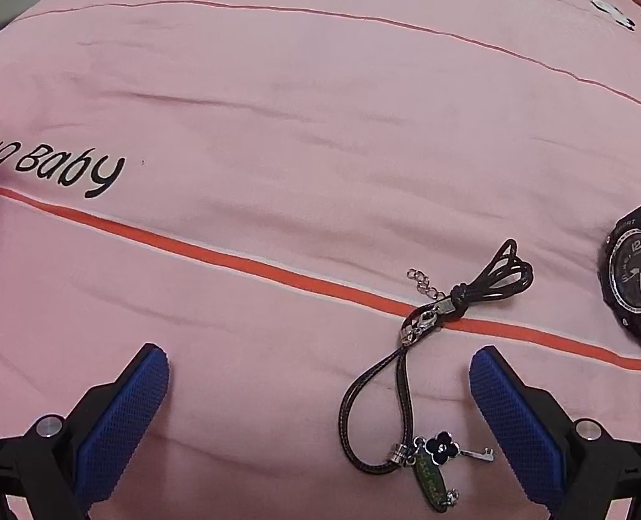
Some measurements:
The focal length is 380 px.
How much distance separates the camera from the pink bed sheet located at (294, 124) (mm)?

From the look of it, the pink bed sheet located at (294, 124) is 182 mm from the camera.

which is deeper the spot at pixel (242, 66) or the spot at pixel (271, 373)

Between the spot at pixel (242, 66) and the spot at pixel (271, 373), the one lying at greater depth is the spot at pixel (242, 66).

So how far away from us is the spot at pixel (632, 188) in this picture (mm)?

In this image, the depth of the spot at pixel (632, 188) is roughly 175 mm.

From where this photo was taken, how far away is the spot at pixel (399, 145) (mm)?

The camera depth at the spot at pixel (399, 145) is 178 mm.

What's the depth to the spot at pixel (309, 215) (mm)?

The distance from the camera to the spot at pixel (309, 215) is 153 mm.

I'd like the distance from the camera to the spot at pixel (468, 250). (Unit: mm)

Along the camera's viewing axis, the spot at pixel (468, 250) is 148 mm out.

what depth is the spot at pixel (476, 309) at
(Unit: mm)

The estimated depth of the spot at pixel (476, 309) from the camera is 135 mm.

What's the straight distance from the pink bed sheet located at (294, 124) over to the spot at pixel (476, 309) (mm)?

A string stretched from the pink bed sheet located at (294, 124) to the spot at pixel (476, 309) would measure 122 mm.

